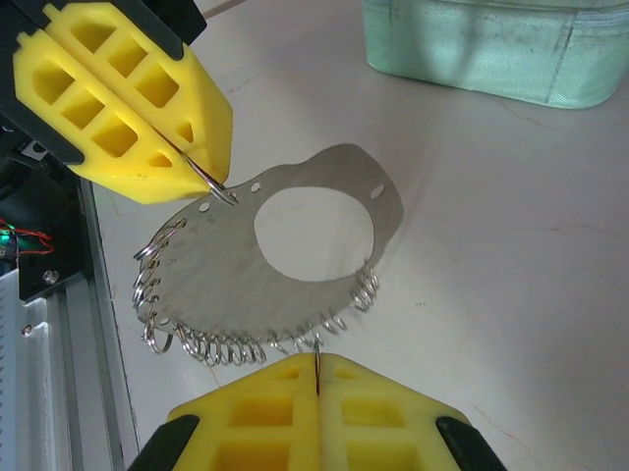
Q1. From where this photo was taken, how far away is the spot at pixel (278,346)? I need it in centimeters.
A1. Roughly 29.4cm.

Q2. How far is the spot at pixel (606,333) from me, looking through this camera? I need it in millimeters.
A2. Approximately 248mm.

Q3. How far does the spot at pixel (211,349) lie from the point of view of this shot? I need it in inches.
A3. Depth: 12.1in.

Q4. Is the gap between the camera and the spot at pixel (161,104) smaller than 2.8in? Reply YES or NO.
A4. NO.

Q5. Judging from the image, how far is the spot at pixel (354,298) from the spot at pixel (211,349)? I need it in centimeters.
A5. I get 12.0cm.

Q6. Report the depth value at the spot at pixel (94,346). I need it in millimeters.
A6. Close to 324mm.

